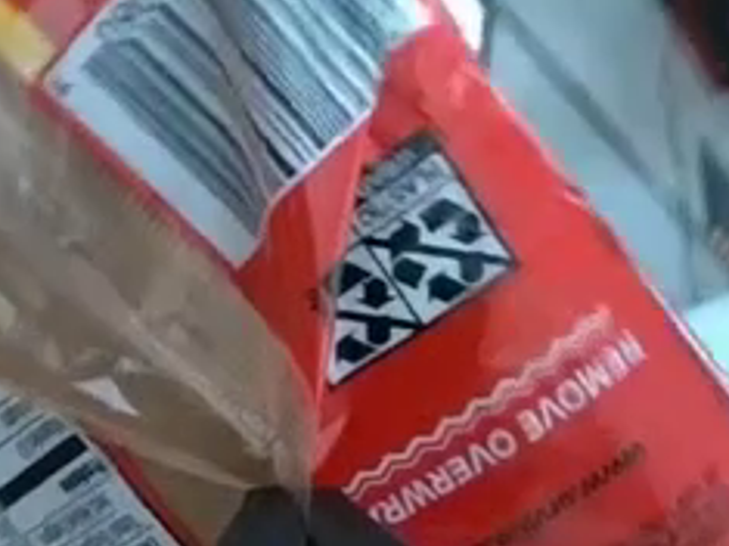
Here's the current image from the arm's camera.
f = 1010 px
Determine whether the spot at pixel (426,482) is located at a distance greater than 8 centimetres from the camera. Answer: Yes
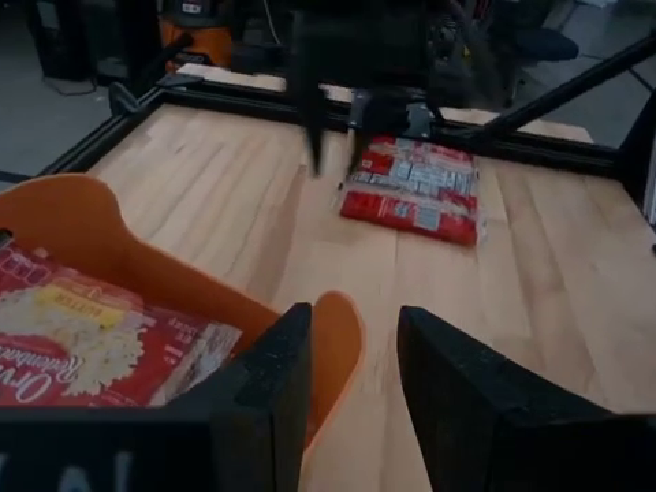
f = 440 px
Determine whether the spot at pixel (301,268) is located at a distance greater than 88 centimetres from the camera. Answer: No
